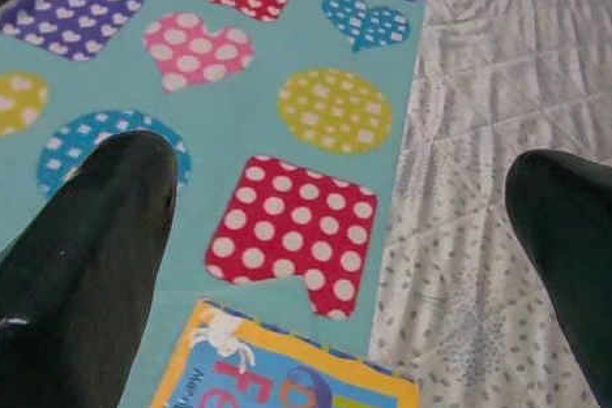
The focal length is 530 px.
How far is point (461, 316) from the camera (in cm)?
47.2
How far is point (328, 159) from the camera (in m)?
0.552
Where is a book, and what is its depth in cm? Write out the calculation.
Pixel: (282, 400)
Opposite edges: (165, 374), (393, 374)
Size in the image = 393 - 165 = 228 px
Physical size ≈ 17.1 cm
Distance = focal length * physical size / size in the image = 530 * 17.1 / 228 = 39.8 cm
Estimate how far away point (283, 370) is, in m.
0.393
